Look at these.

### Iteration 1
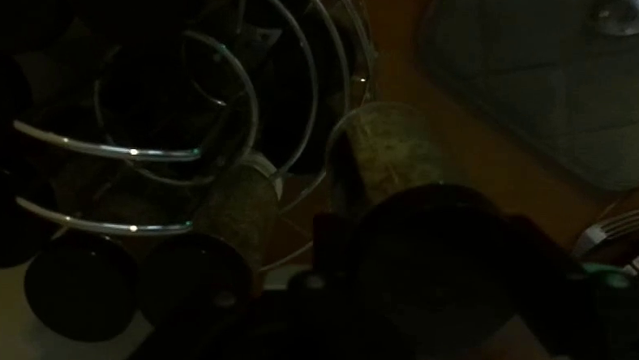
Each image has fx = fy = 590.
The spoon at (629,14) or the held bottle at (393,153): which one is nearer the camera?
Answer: held bottle
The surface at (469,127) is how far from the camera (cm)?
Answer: 43.6

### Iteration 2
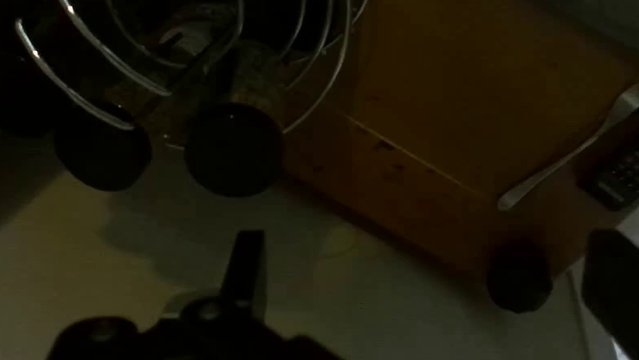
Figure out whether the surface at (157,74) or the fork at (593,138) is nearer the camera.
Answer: surface at (157,74)
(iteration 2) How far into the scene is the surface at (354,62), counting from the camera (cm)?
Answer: 48.3
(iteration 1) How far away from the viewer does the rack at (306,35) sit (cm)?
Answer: 28.1
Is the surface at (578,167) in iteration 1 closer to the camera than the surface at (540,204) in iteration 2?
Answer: Yes.
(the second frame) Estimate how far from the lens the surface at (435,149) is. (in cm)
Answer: 51.5
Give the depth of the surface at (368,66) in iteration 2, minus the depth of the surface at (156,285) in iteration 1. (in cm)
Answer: 25.2
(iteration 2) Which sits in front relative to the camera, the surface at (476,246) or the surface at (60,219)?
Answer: surface at (60,219)
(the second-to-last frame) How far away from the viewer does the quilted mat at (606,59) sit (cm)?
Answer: 40.1
